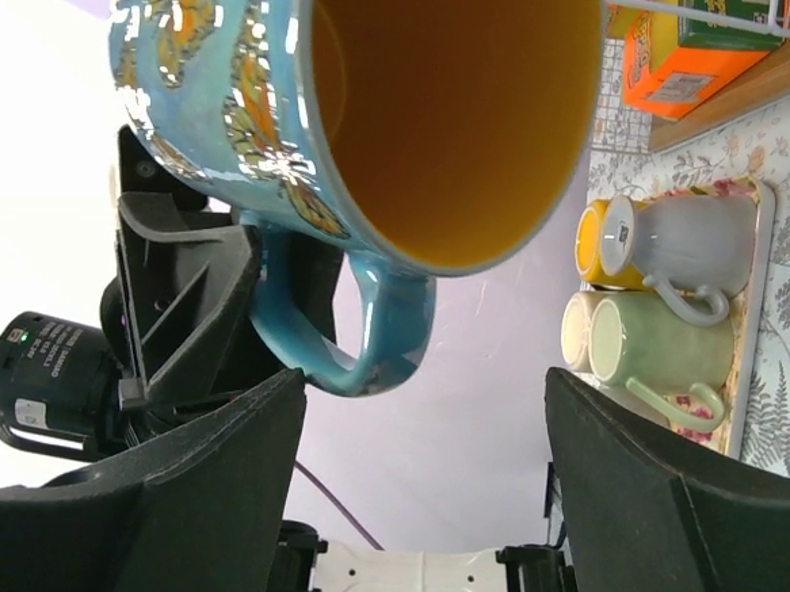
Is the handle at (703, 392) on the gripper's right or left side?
right
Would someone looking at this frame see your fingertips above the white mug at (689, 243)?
no
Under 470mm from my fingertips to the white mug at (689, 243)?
yes
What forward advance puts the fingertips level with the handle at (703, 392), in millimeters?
approximately 141mm
